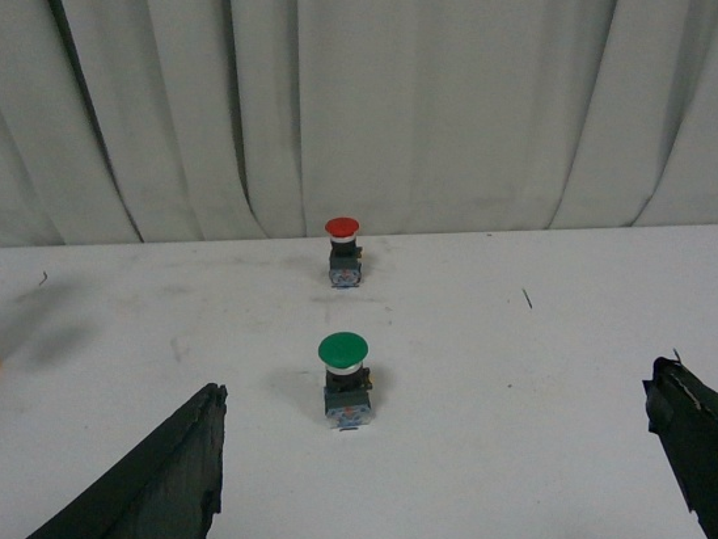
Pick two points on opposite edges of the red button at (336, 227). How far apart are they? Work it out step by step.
True span ≈ 3.7 cm
Edges: (325, 227), (358, 227)
Span in the image = 358 - 325 = 33 px
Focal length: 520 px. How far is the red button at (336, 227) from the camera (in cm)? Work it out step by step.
Depth = focal length × true span / span in the image = 520 × 3.7 / 33 = 58.3 cm
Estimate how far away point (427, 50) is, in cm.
56.3
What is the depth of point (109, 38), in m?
0.550
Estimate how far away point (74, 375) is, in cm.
49.4
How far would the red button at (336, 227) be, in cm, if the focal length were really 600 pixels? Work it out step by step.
Depth = focal length × true span / span in the image = 600 × 3.7 / 33 = 67.3 cm
